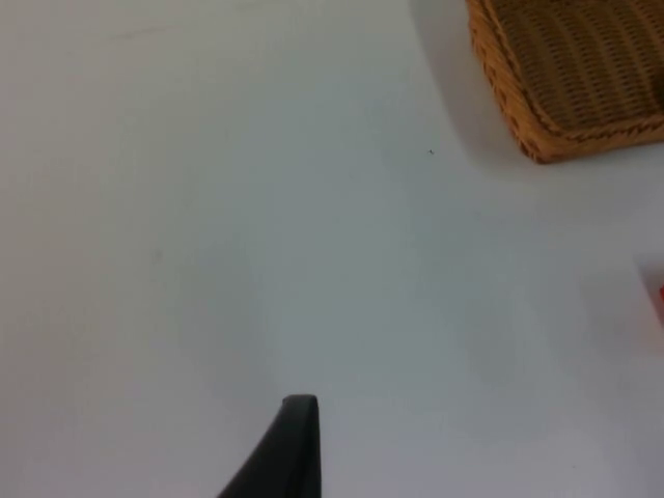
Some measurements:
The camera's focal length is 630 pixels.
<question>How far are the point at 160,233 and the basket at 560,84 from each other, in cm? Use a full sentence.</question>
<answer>Measured in 3D, the distance from the point at 160,233 to the basket at 560,84 is 32.1 cm.</answer>
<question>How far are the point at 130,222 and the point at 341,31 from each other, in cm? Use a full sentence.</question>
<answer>Measured in 3D, the distance from the point at 130,222 to the point at 341,31 is 22.9 cm.</answer>
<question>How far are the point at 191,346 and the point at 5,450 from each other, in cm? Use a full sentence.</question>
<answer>Measured in 3D, the distance from the point at 191,346 to the point at 5,450 is 11.9 cm.</answer>
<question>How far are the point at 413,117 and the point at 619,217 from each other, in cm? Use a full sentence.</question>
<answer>Measured in 3D, the distance from the point at 413,117 to the point at 619,217 is 17.0 cm.</answer>
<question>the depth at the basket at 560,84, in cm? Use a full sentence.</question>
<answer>Measured from the camera, the basket at 560,84 is 49.5 cm away.</answer>
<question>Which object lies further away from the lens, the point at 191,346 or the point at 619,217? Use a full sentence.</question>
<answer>Of the point at 191,346 and the point at 619,217, the more distant from the viewpoint is the point at 619,217.</answer>
